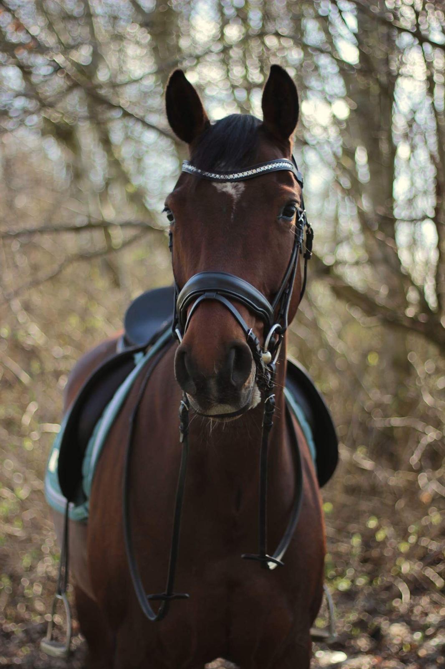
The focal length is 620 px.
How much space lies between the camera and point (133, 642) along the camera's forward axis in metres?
2.24

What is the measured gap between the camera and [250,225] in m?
1.80

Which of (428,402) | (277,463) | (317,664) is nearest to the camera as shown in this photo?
(277,463)

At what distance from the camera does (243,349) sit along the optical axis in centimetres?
162

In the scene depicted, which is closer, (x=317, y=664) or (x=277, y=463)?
(x=277, y=463)

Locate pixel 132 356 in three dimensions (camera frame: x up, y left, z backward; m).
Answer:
(-0.11, 0.46, -3.18)

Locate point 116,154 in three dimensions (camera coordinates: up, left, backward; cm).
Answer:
(235, 139, -813)

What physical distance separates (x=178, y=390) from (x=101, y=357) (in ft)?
5.81

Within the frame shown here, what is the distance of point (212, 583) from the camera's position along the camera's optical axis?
2.14m

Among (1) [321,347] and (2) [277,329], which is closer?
(2) [277,329]

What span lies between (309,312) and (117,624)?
4207 millimetres

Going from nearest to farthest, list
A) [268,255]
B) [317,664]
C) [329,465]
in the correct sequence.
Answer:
[268,255], [329,465], [317,664]

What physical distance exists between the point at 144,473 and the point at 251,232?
1043 millimetres

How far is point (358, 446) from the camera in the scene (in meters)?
5.69

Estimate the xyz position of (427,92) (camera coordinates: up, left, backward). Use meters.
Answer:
(1.65, -1.40, -4.25)

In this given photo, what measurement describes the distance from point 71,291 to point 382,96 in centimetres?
408

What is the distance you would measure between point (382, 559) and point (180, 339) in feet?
12.0

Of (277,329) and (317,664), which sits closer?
(277,329)

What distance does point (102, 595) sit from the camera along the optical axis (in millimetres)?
2359

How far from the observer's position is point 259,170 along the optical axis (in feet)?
6.22

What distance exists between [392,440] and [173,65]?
3.89 meters

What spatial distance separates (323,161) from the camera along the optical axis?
5207mm

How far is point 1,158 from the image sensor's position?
818 centimetres
